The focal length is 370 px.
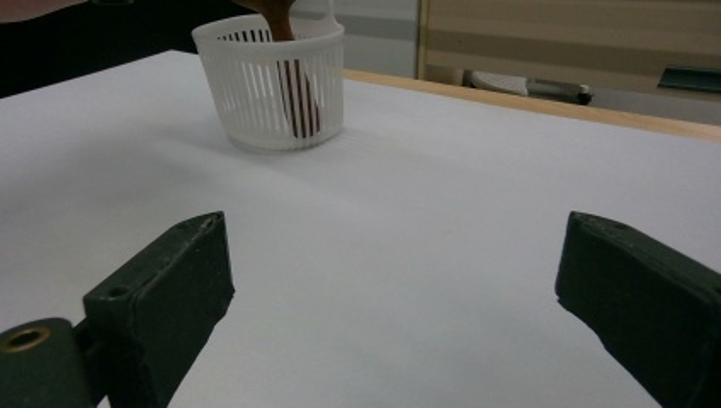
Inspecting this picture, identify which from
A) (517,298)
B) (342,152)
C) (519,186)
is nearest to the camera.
(517,298)

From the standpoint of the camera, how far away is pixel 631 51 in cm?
112.2

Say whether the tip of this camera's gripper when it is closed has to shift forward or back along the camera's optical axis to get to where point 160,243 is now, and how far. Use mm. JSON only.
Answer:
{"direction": "back", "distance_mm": 38}

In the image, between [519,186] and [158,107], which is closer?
[519,186]

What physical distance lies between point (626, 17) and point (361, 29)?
0.917 meters

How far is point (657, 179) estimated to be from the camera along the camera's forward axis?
287mm

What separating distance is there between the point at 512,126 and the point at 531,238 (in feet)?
0.558

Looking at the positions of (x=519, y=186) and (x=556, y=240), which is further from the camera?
(x=519, y=186)

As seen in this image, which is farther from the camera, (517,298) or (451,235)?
(451,235)

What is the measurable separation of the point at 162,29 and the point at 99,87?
0.585 m

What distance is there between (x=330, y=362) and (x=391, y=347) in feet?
0.099

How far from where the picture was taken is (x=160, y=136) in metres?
0.374

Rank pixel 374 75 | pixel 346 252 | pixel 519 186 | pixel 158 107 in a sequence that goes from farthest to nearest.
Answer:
pixel 374 75
pixel 158 107
pixel 519 186
pixel 346 252

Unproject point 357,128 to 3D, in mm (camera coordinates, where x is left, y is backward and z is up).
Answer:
(1, -374, 78)

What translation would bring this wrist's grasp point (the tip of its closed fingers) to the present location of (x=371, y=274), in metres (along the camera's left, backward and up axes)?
(0.002, -0.105, -0.033)

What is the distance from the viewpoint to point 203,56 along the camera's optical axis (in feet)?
1.033

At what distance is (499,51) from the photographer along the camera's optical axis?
1.330m

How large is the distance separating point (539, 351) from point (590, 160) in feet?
0.680

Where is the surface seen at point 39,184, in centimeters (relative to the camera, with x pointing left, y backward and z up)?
(26.7, -30.7, 1.7)

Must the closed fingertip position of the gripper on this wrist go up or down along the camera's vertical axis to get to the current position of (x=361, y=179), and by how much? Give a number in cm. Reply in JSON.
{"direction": "up", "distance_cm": 2.9}

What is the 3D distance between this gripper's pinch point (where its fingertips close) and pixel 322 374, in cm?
9.3

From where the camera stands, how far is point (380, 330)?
0.186 meters

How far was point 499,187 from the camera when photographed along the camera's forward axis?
11.20 inches

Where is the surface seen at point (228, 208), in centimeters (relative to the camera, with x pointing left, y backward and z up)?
(9.7, -27.4, -0.2)

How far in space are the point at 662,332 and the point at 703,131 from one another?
1.462 ft

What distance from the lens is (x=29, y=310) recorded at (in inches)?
7.97

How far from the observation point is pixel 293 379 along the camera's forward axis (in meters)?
0.167
